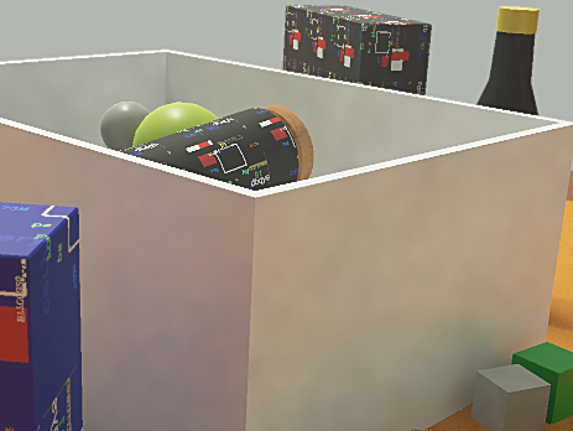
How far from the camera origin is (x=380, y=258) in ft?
1.690

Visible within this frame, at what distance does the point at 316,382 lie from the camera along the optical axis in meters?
0.498

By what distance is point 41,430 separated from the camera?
1.199ft

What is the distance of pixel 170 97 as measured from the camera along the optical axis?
35.43 inches

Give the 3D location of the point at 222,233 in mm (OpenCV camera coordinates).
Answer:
(-29, 8, 451)

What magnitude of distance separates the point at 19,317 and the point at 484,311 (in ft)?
1.132

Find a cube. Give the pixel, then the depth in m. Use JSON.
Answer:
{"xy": [510, 401], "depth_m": 0.580}

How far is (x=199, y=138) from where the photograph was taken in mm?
610

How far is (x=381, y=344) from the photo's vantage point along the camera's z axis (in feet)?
1.756

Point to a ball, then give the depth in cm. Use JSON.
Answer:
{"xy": [121, 124], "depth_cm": 74.8}

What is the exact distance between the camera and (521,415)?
587 millimetres

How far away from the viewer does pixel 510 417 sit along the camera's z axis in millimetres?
584

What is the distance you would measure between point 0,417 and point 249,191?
0.148 meters

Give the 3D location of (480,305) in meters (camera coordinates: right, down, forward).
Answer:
(0.119, 0.055, 0.608)
